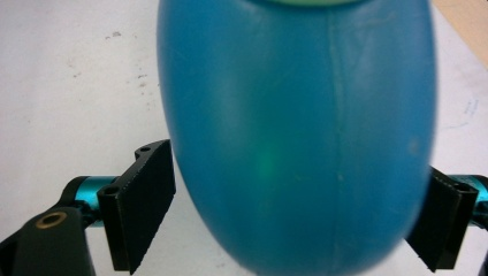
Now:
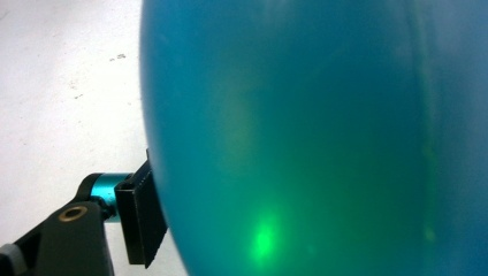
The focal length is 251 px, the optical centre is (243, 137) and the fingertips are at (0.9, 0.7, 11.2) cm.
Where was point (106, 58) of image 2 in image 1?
[102, 35]
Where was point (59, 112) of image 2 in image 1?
[59, 90]
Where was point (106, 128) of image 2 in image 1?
[106, 106]
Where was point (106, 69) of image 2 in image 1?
[102, 47]
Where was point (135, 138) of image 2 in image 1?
[135, 115]
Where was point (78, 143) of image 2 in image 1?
[81, 120]
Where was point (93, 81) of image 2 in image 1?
[91, 59]
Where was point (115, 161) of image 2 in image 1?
[117, 138]
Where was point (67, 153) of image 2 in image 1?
[70, 129]
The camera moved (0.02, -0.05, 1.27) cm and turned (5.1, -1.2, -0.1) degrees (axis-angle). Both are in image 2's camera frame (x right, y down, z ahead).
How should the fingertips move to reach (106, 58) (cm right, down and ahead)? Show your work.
In image 1: (102, 35)
Lens distortion: small
With the camera's turn undone = (102, 35) rotated by (-5.1, 1.2, 0.1) degrees = (113, 61)
Parallax in x = 113 − 106 = 7 px, too small to triangulate
Estimated depth ≈ 25.8 cm
Right of the camera ≈ -14.2 cm
Down from the camera ≈ -8.3 cm
From the fingertips = (right, down, depth) − fingertips = (-14.2, -8.3, 25.8) − (0.9, 0.7, 11.2) = (-15.1, -9.0, 14.6) cm
Between the fingers? no
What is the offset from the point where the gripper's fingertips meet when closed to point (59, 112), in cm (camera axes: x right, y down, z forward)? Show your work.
In image 1: (59, 90)
Lens distortion: small
With the camera's turn undone = (59, 90) rotated by (-5.1, 1.2, 0.1) degrees = (69, 113)
Parallax in x = 69 − 59 = 10 px
Pixels from centre = 69 − 243 = -174 px
Depth = (focal length × move right − pixels from centre × move ahead) / parallax = (251 × 0.02 − (-174) × 1.27) / 10 = (5.02 − (-220.98)) / 10 = 226 / 10 = 22.6 cm
Right of the camera ≈ -16.8 cm
Down from the camera ≈ -2.3 cm
From the fingertips = (right, down, depth) − fingertips = (-16.8, -2.3, 22.6) − (0.9, 0.7, 11.2) = (-17.7, -3.0, 11.4) cm
Between the fingers? no
